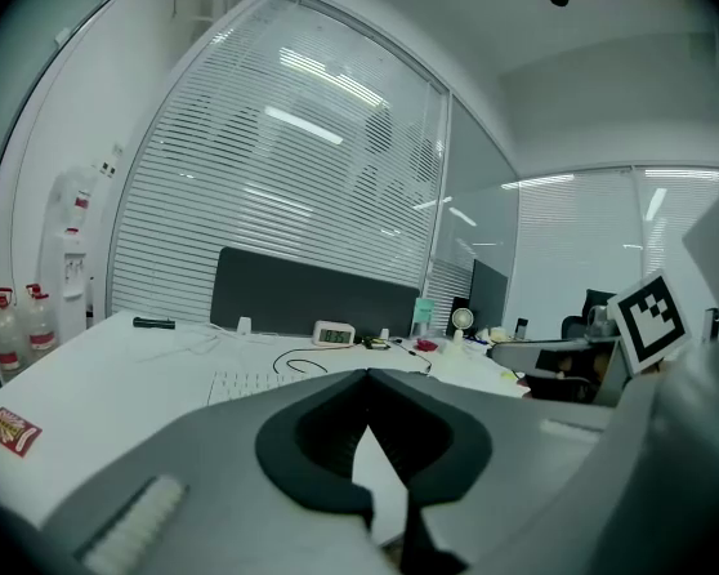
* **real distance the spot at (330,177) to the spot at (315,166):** 7 cm
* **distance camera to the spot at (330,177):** 67 cm
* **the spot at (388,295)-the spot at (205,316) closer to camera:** the spot at (205,316)
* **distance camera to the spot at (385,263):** 85 cm
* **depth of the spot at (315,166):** 64 cm
